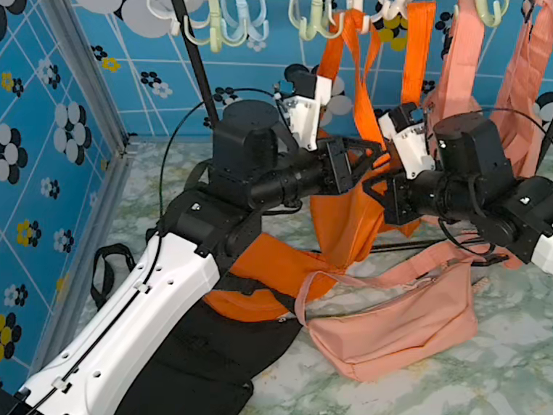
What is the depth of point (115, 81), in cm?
114.0
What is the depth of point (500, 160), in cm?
58.1
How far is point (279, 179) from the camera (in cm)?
58.8
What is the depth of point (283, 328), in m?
0.913
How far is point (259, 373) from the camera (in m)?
0.892
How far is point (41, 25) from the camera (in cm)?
97.2
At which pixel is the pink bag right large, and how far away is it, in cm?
(456, 96), 78.5 cm
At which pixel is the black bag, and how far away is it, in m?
(210, 366), 0.880 m
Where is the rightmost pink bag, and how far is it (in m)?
(521, 94), 0.872 m
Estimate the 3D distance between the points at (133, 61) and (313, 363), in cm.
71.0
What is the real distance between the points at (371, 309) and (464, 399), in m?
0.210
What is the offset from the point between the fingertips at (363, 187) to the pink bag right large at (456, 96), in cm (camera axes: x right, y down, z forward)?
13.6, -13.3, 2.4
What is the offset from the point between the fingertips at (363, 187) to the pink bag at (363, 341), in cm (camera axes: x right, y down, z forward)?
0.5, 25.2, 11.5
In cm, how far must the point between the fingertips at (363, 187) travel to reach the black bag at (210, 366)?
40.4
